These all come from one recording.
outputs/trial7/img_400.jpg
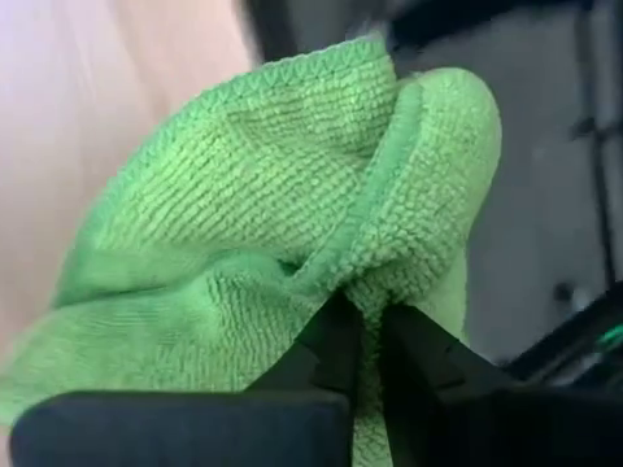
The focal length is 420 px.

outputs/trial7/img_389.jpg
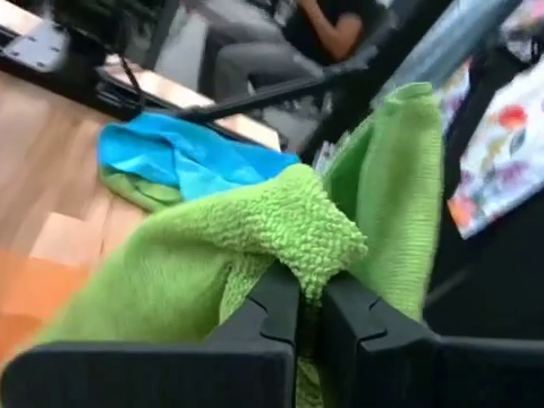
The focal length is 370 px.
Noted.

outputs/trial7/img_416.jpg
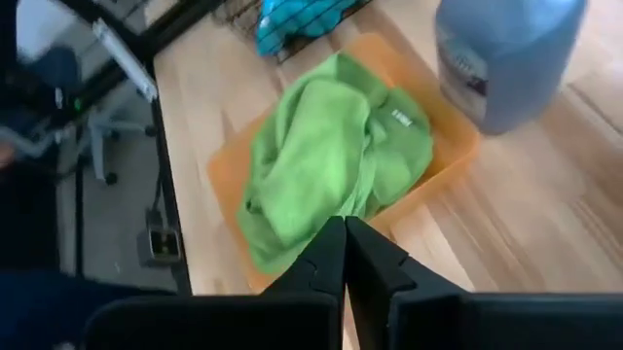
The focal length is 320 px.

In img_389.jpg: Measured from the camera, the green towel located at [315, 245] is 9.0 centimetres away.
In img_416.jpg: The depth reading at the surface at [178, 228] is 46.2 centimetres.
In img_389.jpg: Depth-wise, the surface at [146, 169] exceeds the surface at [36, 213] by 10.5 centimetres.
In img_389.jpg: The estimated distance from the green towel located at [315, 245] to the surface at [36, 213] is 36.5 centimetres.
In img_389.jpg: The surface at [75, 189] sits 40.6 centimetres from the camera.
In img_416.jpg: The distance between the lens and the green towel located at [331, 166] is 27.4 centimetres.
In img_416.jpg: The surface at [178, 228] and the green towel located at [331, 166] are 29.8 centimetres apart.
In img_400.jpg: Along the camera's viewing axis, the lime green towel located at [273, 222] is 10.4 centimetres out.
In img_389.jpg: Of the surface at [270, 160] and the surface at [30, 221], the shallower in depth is the surface at [30, 221].
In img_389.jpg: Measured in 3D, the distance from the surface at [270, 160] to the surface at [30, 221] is 34.4 centimetres.
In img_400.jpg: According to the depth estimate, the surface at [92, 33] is 16.6 centimetres from the camera.
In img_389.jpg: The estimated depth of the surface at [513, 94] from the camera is 211.8 centimetres.
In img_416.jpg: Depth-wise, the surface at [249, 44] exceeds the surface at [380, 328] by 47.4 centimetres.
